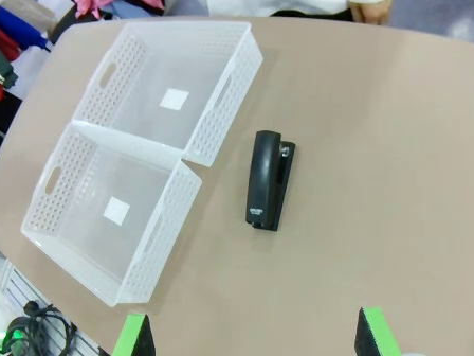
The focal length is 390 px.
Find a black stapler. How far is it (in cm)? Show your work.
Pixel: (273, 155)
Edges: (258, 227), (277, 133)
Span in pixels = √((277 − 258)² + (227 − 133)²) = 96 px
True span ≈ 11.4 cm
Distance = focal length × true span / span in pixels = 390 × 11.4 / 96 = 46.3 cm
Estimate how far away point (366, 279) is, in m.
0.410
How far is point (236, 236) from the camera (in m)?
0.497
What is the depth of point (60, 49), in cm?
89.2
